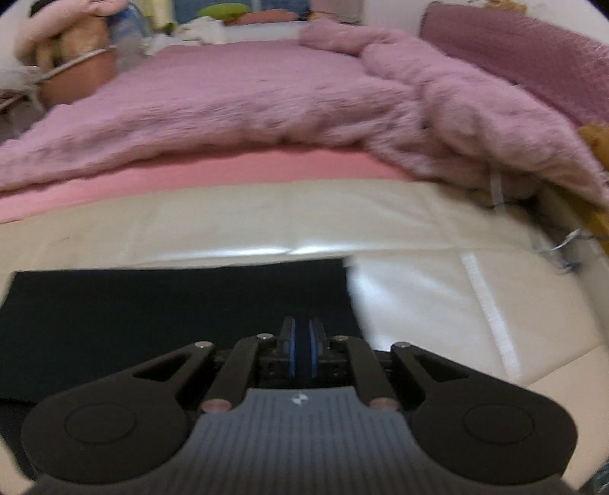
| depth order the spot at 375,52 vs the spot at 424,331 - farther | the spot at 375,52 |
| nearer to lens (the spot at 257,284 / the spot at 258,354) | the spot at 258,354 |
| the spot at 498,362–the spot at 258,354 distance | 24.9 cm |
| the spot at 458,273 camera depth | 28.5 cm |
